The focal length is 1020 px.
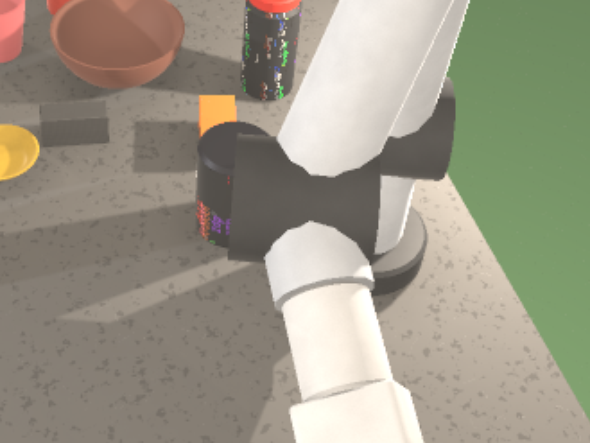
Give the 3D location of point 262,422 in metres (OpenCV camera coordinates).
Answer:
(-0.028, 0.170, 0.884)

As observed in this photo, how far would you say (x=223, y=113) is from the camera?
3.525 feet

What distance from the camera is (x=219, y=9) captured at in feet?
4.159

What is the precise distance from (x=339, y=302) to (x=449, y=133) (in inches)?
9.64

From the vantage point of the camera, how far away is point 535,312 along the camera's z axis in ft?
6.418

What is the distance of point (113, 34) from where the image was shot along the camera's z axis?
1197 millimetres

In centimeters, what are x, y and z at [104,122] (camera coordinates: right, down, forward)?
(-20.2, -10.5, 106.7)

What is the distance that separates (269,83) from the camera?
113.2 cm

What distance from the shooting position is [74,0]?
115.9 cm

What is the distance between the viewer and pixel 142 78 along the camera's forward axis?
1106 millimetres

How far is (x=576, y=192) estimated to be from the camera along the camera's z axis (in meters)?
2.179

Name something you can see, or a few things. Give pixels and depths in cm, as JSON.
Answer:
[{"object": "block", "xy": [74, 124], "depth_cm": 106.0}]
